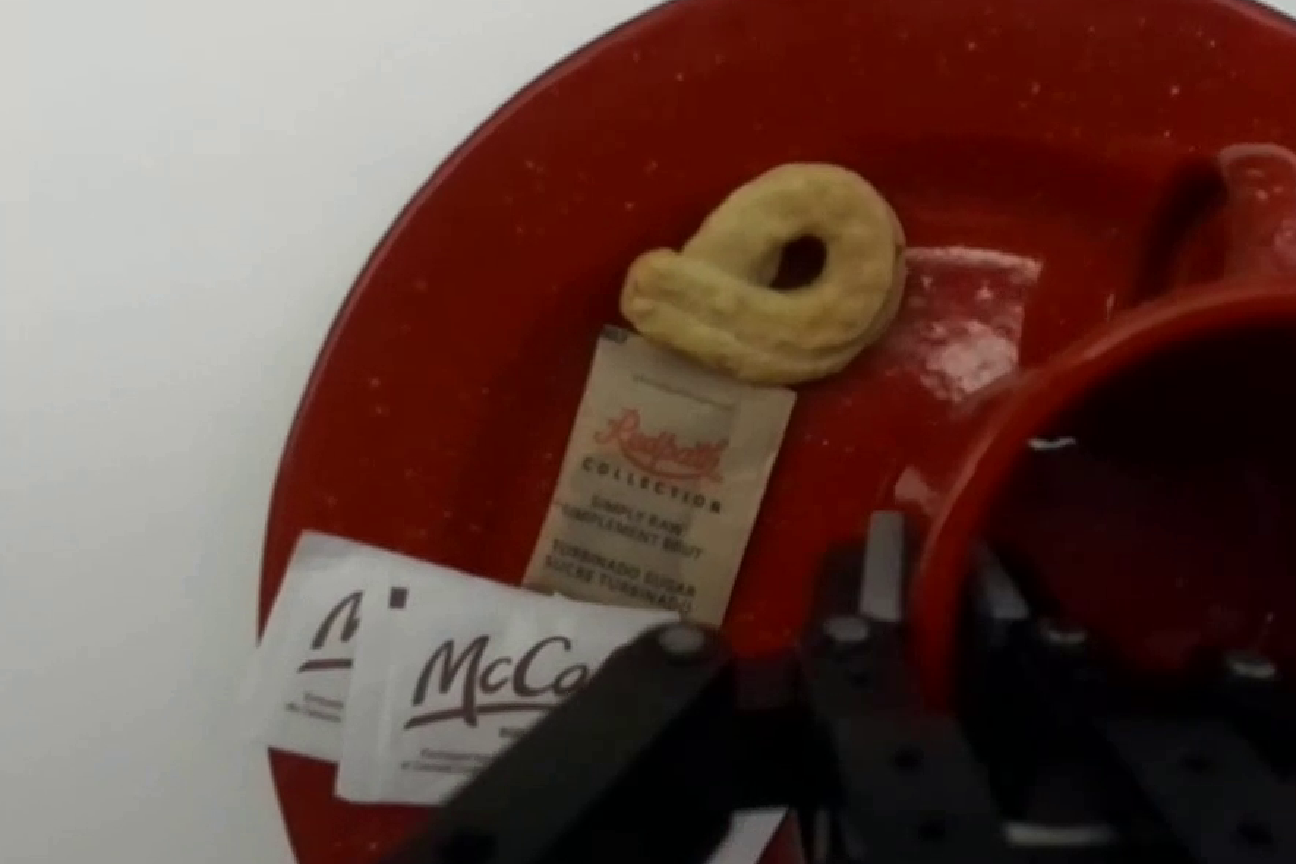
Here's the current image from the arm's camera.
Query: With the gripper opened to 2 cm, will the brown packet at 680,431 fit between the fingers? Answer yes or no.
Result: no
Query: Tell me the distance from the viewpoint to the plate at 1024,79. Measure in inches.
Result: 8.2 in
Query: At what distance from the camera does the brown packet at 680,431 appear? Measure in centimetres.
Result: 22.2 cm
